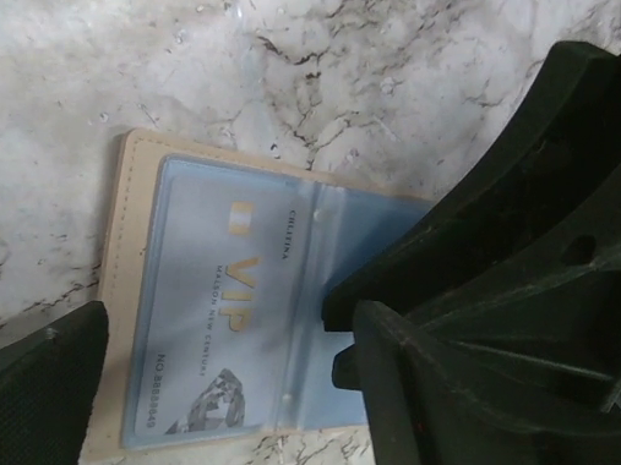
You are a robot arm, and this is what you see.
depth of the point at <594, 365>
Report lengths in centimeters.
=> 16.0
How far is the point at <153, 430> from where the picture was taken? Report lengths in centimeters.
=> 17.1
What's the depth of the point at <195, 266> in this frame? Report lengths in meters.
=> 0.175
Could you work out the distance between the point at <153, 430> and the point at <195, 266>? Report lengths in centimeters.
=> 5.7
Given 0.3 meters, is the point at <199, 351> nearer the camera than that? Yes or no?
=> yes
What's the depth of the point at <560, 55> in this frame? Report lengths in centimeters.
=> 17.4
